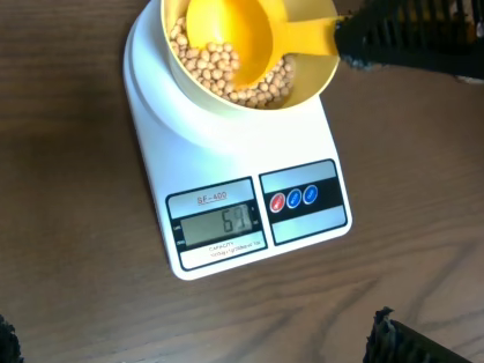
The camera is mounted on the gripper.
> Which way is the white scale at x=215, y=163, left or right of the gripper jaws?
Right.
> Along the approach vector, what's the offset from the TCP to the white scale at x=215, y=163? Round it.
7 in or so.
